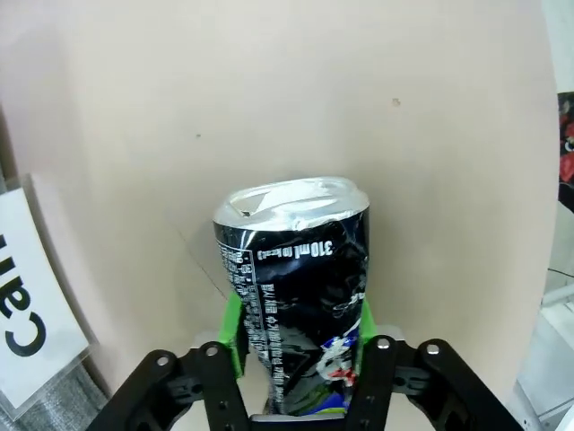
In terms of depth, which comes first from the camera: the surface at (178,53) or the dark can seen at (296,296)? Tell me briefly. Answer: The dark can seen at (296,296), I think.
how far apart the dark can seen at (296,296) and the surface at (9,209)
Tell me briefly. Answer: It comes to 16.3 cm.
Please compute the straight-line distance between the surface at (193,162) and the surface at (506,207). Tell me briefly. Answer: Close to 15.4 cm.
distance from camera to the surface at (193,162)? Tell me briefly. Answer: It's 14.0 cm away.
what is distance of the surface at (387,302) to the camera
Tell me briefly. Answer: About 15.9 cm.
